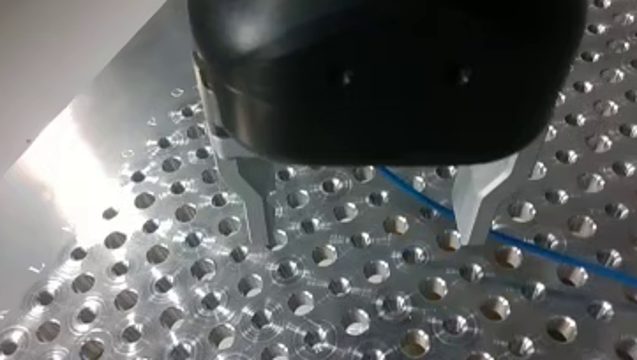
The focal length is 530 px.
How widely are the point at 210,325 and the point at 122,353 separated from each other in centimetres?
3.1

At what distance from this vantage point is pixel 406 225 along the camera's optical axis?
196mm

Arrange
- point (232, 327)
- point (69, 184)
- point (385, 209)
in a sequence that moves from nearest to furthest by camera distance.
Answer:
point (232, 327)
point (385, 209)
point (69, 184)

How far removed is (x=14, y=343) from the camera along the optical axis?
18.8cm

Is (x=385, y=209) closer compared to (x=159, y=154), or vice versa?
(x=385, y=209)

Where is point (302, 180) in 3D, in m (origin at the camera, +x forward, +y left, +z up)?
(0.215, 0.006, 0.000)

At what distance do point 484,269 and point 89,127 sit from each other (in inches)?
7.35

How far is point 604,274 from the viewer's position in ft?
0.566

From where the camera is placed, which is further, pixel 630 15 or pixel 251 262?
pixel 630 15

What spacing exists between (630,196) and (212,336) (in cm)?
15.4

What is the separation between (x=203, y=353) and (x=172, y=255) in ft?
0.142

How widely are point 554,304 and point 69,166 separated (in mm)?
203

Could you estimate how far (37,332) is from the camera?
0.189 meters

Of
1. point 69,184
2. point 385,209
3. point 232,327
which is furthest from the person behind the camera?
point 69,184

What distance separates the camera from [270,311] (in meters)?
0.182

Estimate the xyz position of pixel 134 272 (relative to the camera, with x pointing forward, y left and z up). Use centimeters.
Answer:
(20.0, 6.8, -3.5)

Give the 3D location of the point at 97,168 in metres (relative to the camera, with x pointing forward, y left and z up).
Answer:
(0.236, 0.096, 0.005)

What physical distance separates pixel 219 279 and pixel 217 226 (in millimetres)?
24

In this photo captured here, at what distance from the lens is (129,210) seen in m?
0.219

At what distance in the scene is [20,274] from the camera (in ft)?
0.677

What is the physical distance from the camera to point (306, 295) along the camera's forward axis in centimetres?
18.3

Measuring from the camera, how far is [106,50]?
29.9cm

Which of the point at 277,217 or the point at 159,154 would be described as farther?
the point at 159,154
